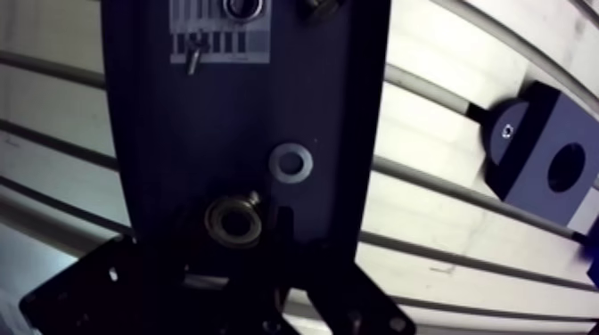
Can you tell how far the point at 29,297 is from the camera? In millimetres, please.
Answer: around 86mm
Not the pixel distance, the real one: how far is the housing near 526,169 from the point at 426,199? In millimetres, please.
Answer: around 66mm
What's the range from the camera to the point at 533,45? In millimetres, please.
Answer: around 155mm
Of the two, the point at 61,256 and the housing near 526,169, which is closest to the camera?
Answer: the housing near 526,169
